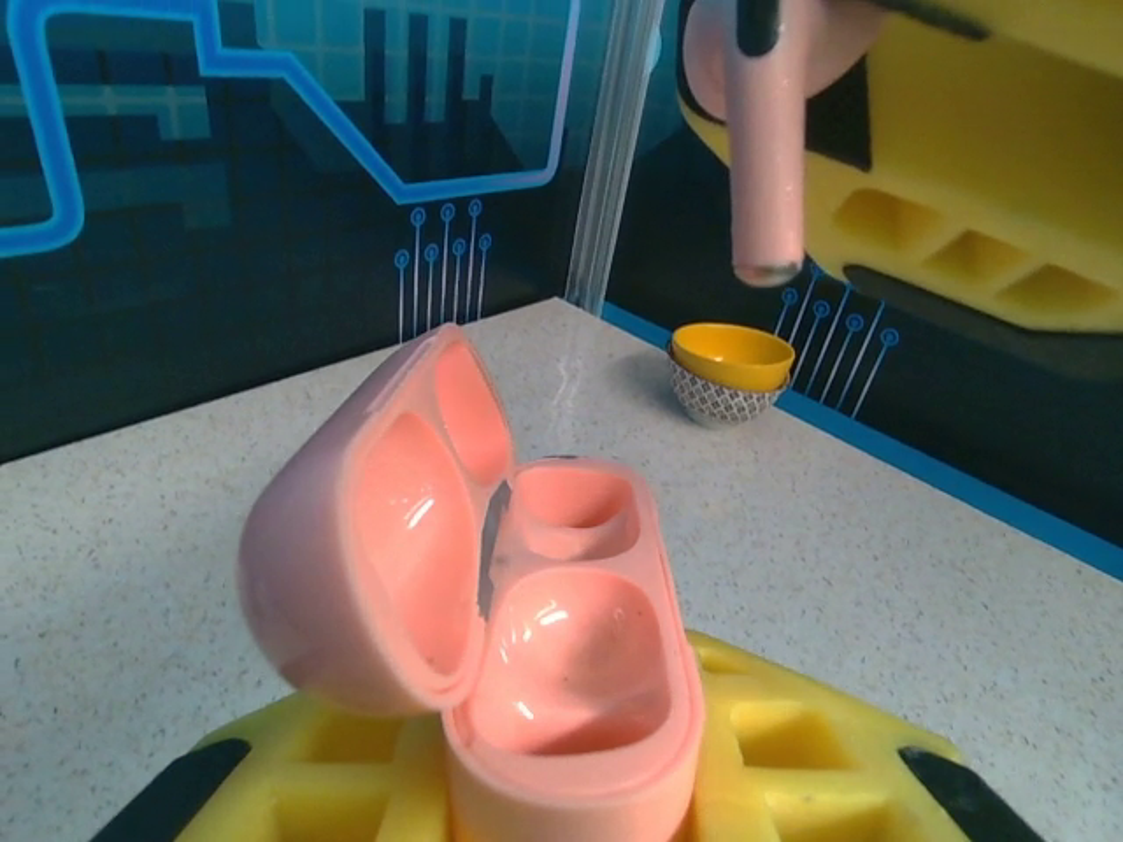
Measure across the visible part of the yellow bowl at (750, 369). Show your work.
Actual size ~ 11.0 cm
Opposite edges: (673, 340), (789, 369)
Apparent size = sqrt((789 - 673)**2 + (369 - 340)**2) = 120 px
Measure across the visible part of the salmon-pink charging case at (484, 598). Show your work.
Actual size ~ 4.3 cm
Opposite edges: (311, 439), (691, 788)
Apparent size = sqrt((691 - 311)**2 + (788 - 439)**2) = 516 px
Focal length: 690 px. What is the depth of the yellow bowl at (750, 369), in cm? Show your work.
Distance = focal length * actual size / apparent size = 690 * 11.0 / 120 = 63.2 cm
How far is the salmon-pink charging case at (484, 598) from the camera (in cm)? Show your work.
Distance = focal length * actual size / apparent size = 690 * 4.3 / 516 = 5.8 cm
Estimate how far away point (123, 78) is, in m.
0.428
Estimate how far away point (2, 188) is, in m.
0.407
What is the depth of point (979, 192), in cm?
6.9
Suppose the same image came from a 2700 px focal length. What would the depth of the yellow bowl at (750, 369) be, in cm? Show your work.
Distance = focal length * actual size / apparent size = 2700 * 11.0 / 120 = 247.5 cm
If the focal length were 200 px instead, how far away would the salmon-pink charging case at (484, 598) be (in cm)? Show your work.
Distance = focal length * actual size / apparent size = 200 * 4.3 / 516 = 1.7 cm
